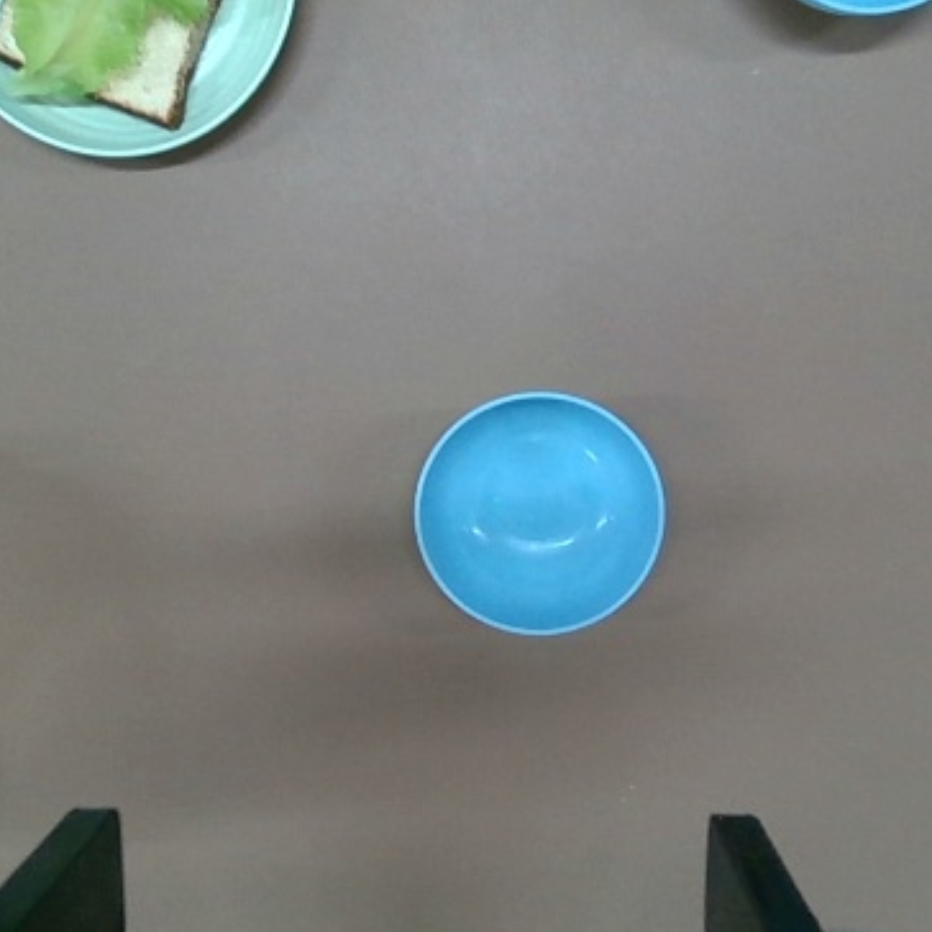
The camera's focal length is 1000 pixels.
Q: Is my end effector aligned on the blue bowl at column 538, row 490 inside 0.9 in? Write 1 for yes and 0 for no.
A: 0
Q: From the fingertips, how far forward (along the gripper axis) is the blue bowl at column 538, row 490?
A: 40.8 cm
